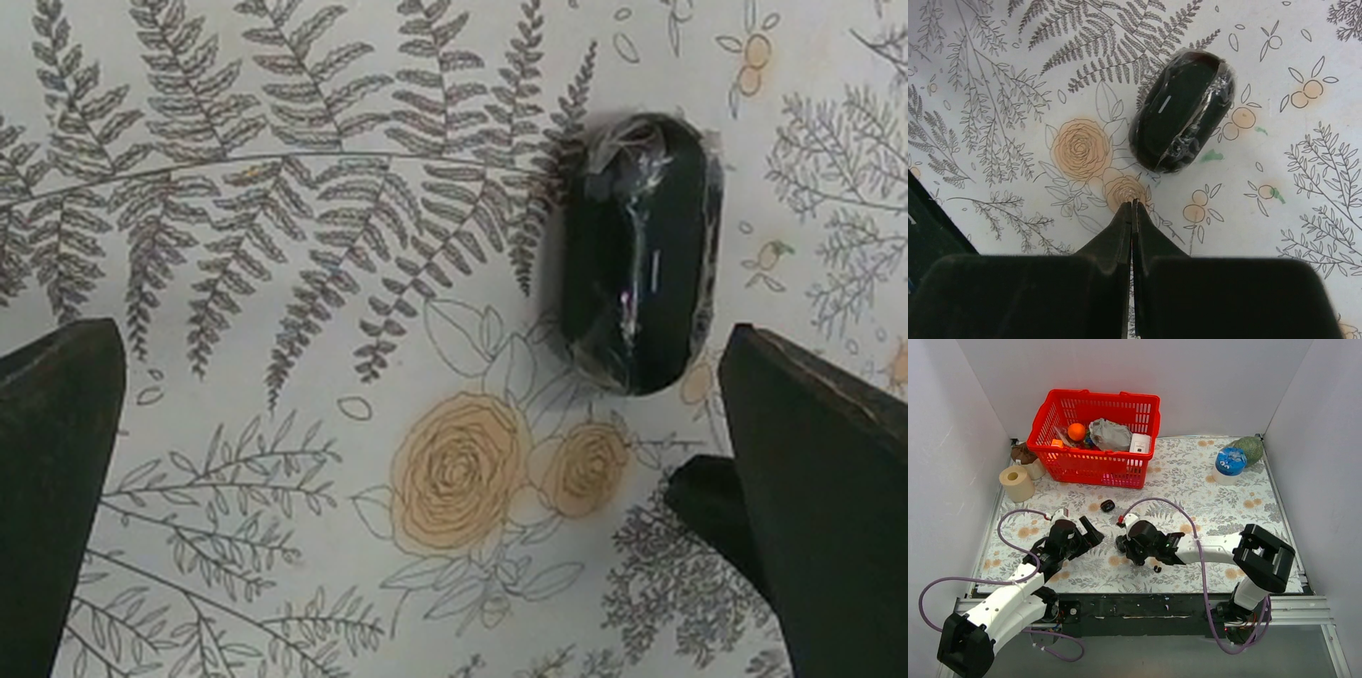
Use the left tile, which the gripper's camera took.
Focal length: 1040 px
Give me the side offset to the case @ (x=633, y=250), measured from the fingertips.
(A) 0.045 metres to the left
(B) 0.045 metres to the right

B

How far forward, along the gripper's axis, is the case @ (x=633, y=250) from the tips of the jaws?
(A) 0.016 metres
(B) 0.061 metres
(C) 0.032 metres
(D) 0.008 metres

B

